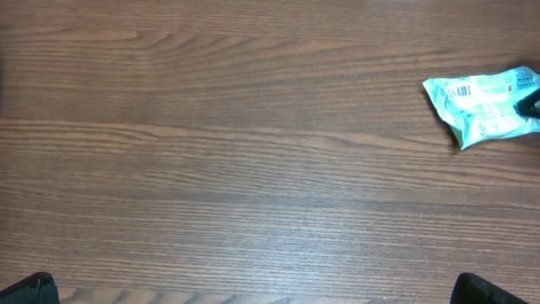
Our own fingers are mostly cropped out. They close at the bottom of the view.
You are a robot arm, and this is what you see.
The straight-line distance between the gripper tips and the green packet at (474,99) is 16 inches.
